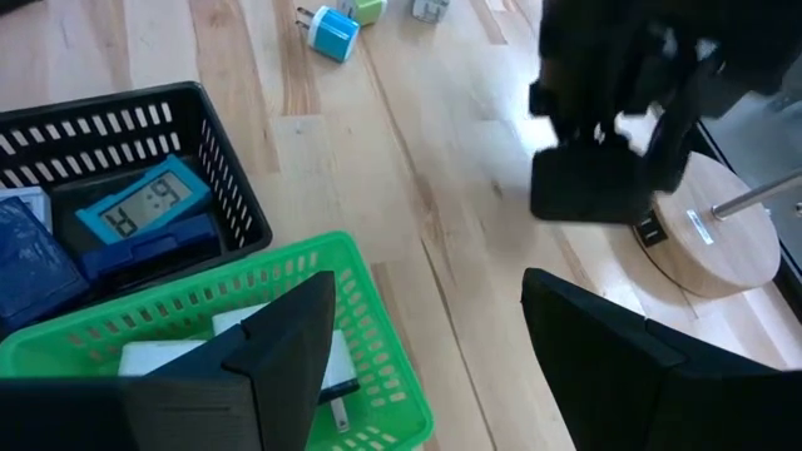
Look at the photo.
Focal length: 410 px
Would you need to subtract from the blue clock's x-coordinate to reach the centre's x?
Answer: No
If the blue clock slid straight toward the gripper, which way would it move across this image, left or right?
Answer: Right
